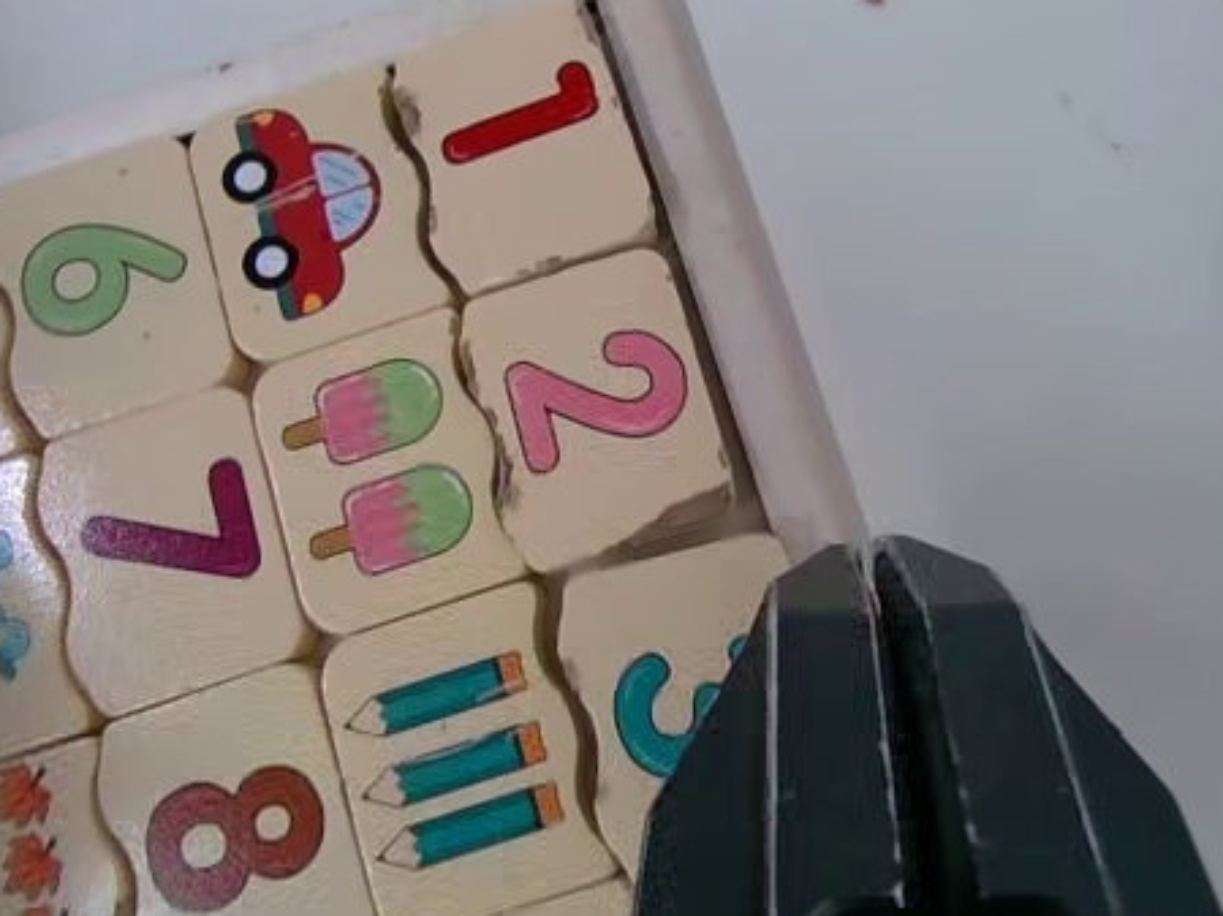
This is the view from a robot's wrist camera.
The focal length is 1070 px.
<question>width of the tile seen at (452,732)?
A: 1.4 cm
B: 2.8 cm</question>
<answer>B</answer>
